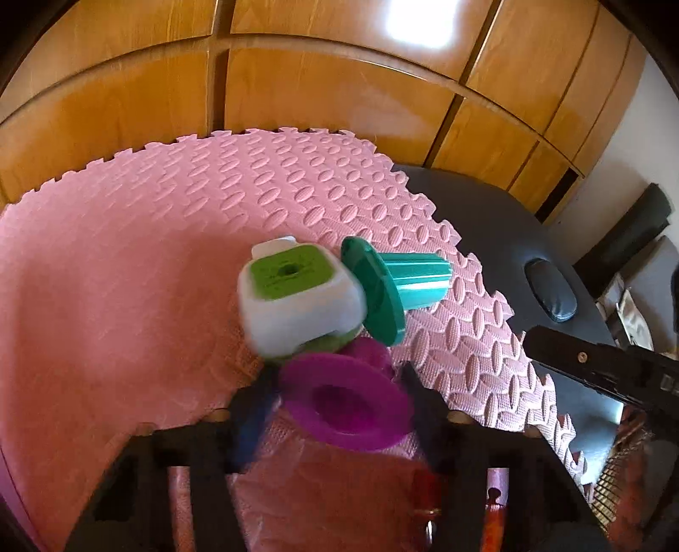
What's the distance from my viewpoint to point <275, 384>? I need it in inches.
3.9 in
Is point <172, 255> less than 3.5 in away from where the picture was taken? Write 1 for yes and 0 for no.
0
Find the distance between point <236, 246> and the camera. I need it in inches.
6.5 in
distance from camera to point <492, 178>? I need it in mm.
546 mm
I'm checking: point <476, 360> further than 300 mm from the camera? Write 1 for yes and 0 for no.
0
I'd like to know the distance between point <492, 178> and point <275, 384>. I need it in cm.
70.8 cm
